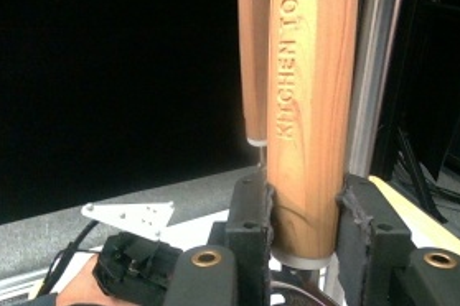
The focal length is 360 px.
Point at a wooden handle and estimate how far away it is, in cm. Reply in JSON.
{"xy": [314, 13], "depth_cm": 8.3}
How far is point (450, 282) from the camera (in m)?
0.063
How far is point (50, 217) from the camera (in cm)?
142.9
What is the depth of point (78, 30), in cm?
105.4
